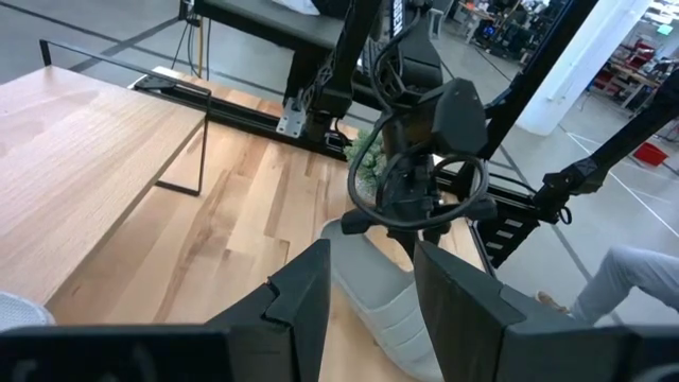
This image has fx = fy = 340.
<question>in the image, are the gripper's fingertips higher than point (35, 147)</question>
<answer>No.</answer>
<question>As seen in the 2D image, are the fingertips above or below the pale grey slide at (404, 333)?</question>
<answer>Above.</answer>
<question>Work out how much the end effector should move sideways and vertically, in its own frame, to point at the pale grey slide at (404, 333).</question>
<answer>6.1 centimeters right, 23.1 centimeters down.</answer>
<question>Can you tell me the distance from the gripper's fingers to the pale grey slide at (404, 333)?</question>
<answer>32.5 centimeters.</answer>
